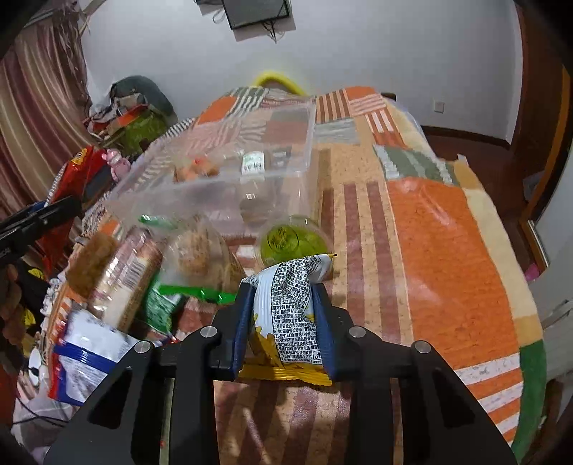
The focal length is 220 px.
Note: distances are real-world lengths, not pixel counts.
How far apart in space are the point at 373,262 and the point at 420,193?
0.305ft

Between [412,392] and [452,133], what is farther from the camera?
[452,133]

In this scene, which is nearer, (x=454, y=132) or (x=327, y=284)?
(x=327, y=284)

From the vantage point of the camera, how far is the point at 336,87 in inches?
49.45

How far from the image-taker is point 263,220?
0.196 metres

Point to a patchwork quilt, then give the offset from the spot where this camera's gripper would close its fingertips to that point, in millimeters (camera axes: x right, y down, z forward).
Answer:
(441, 229), offset (141, -44, 29)

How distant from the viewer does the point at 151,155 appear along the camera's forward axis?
0.285 m

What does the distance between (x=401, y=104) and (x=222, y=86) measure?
1.335 metres

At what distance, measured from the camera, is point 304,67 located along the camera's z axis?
117.2cm

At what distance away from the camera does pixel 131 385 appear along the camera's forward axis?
4.5 cm

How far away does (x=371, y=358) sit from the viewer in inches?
2.41

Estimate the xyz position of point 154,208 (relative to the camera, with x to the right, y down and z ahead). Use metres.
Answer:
(-0.135, -0.031, 0.209)

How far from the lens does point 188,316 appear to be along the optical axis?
164mm

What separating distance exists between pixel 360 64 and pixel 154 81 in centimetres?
158.8

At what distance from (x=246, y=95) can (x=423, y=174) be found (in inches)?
30.99

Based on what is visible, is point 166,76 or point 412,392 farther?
point 166,76

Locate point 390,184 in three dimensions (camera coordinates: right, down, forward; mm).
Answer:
(111, -54, 201)

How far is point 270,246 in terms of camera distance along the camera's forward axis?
0.522 ft
